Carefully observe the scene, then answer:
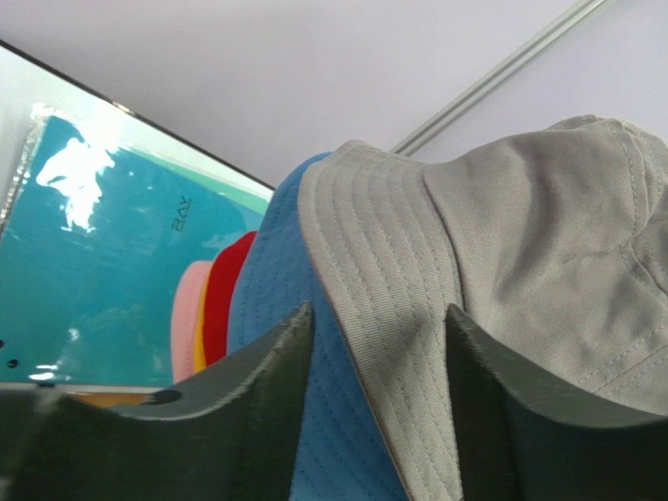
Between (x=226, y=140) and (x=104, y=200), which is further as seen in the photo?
(x=226, y=140)

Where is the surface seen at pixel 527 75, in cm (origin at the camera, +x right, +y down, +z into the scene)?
(39.9, -36.1, 89.3)

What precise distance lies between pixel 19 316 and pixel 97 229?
0.10 metres

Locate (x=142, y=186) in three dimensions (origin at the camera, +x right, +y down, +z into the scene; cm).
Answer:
(-20.2, -6.8, 50.3)

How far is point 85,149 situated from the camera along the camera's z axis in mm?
459

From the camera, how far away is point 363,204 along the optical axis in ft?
0.55

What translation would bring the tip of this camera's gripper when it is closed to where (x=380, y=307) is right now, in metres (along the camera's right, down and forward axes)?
(0.001, -0.001, 0.003)

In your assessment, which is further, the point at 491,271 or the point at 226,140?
the point at 226,140

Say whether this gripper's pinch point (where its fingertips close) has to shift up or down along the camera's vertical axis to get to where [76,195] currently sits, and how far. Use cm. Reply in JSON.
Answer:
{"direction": "up", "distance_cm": 7.2}

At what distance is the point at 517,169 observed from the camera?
0.19 meters

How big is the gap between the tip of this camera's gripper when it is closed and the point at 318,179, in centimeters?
5.7

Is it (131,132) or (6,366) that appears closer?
(6,366)

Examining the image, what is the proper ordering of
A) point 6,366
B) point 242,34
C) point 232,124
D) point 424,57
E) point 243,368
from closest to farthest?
point 243,368 < point 6,366 < point 242,34 < point 232,124 < point 424,57

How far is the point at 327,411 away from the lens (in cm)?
16.6

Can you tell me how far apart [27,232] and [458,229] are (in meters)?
0.41

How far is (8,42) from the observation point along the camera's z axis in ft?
1.44

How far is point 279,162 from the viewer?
2.721 feet

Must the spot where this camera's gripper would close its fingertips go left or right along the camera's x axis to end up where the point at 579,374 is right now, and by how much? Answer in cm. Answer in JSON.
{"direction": "right", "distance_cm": 9.1}

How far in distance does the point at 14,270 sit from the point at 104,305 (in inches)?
3.33

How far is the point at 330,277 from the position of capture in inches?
5.86

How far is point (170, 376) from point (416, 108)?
0.67m

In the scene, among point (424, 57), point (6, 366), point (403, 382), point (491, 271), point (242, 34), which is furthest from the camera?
point (424, 57)

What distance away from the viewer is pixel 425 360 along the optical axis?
0.507ft

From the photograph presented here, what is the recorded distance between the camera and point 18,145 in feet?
1.43

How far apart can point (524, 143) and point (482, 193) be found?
0.04 meters

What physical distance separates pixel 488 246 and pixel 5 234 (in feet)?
1.36

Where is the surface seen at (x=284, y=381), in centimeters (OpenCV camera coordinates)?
(-1.1, 3.0, 10.4)
